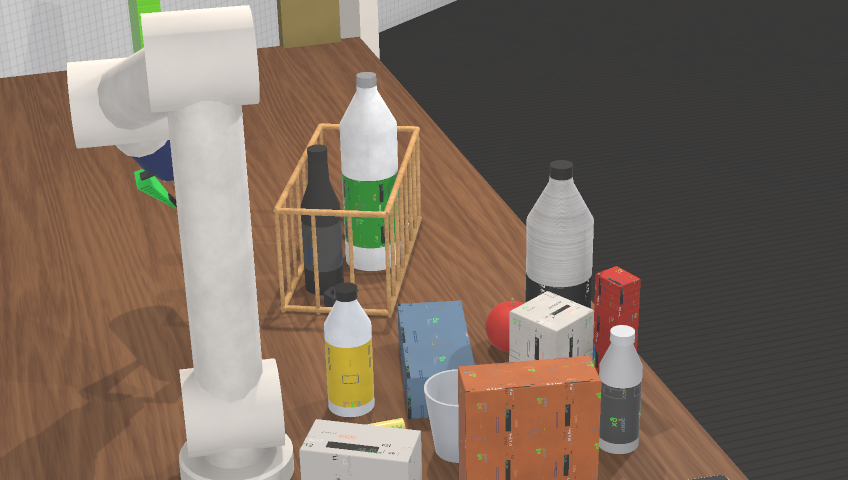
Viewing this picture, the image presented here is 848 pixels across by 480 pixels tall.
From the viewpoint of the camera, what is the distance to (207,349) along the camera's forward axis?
1.689m

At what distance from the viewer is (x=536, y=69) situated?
5310 millimetres

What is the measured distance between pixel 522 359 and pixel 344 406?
258mm

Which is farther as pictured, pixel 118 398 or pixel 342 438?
pixel 118 398

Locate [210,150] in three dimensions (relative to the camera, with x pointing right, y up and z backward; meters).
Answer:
(-0.232, 0.097, -1.576)

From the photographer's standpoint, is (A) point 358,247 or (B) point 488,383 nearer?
(B) point 488,383

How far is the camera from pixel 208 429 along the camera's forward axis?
5.624 feet

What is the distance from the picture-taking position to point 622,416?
1807 millimetres

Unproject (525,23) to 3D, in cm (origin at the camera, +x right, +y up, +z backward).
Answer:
(40.5, 86.4, -580.3)

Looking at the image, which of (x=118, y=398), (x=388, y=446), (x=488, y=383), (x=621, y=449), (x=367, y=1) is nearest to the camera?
(x=488, y=383)

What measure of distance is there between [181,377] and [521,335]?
0.418 metres

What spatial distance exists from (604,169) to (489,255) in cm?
219.8

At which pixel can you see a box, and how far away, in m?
(430,347), 1.954 m

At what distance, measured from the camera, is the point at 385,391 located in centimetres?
197.5

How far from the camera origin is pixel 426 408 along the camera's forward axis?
6.257 ft

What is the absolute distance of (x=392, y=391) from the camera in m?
1.975

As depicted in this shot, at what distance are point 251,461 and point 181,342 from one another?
15.36 inches

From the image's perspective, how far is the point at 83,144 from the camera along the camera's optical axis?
5.858ft
